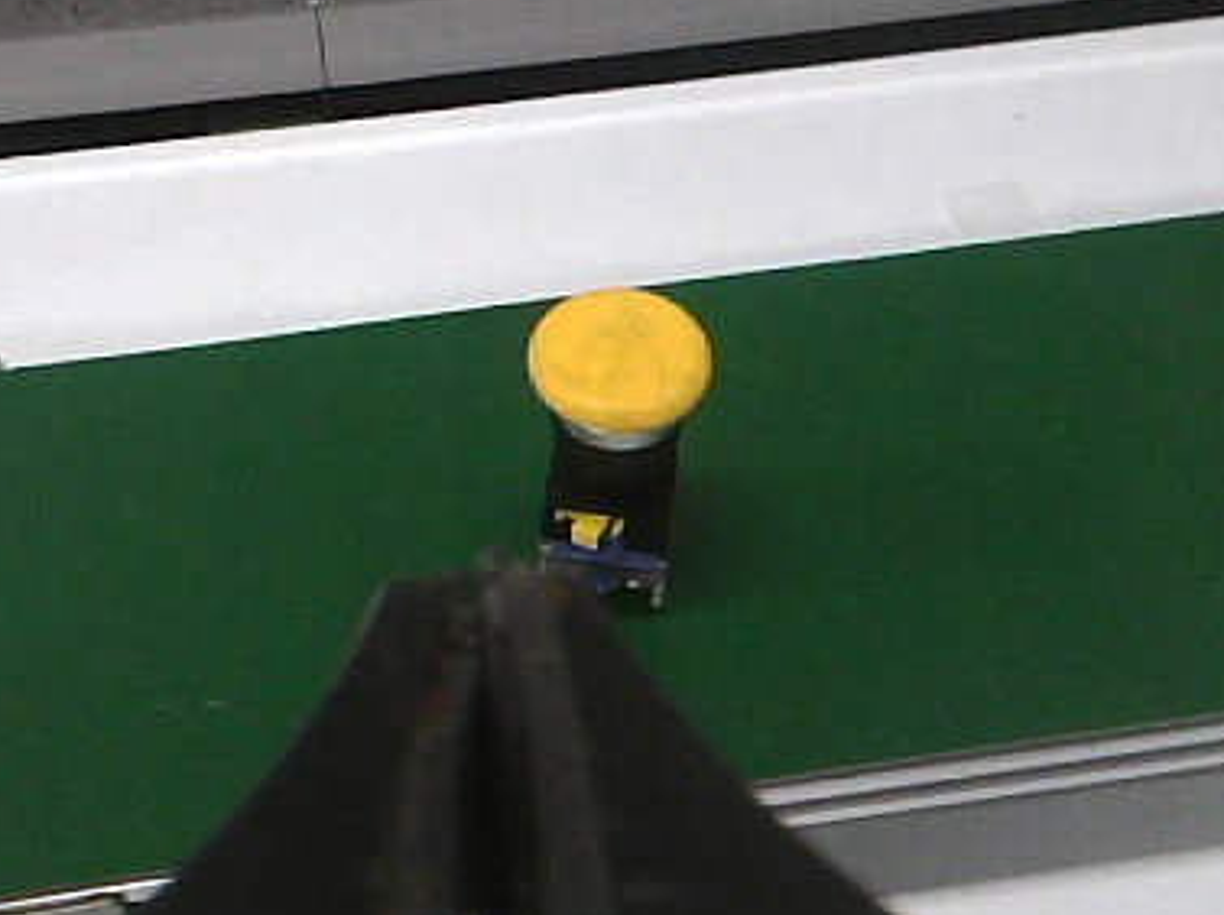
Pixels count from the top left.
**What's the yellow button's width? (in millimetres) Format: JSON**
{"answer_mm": 37}

